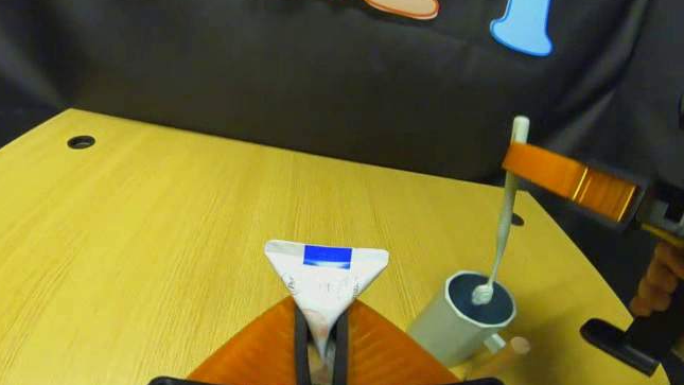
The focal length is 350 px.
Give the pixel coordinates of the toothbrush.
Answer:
[503, 228]

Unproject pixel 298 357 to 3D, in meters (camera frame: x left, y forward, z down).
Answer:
(0.013, 0.094, 0.059)

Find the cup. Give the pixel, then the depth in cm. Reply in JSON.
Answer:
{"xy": [463, 319], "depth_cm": 24.5}

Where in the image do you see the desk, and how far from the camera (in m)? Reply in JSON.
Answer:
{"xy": [94, 249], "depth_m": 0.304}

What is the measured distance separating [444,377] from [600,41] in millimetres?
889

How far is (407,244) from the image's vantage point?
0.482 metres

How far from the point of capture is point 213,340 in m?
0.269

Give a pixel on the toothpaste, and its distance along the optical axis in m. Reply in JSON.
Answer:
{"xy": [328, 284], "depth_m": 0.133}

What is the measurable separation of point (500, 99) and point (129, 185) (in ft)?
2.302

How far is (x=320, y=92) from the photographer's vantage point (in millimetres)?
597

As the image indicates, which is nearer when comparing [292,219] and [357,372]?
[357,372]

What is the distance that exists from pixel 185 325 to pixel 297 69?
494mm

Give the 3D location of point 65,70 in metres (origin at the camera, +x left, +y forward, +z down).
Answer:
(0.565, 0.477, -0.268)

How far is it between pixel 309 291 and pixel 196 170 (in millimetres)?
449

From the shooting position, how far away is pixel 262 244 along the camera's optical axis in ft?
1.333

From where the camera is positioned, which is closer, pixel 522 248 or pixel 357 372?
pixel 357 372

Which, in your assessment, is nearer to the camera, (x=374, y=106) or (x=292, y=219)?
(x=292, y=219)

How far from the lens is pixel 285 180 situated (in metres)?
0.559

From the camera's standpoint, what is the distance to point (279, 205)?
49.1cm

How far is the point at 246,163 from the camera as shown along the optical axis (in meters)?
0.572

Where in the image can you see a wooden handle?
(506,350)

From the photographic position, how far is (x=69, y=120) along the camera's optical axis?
0.512 meters
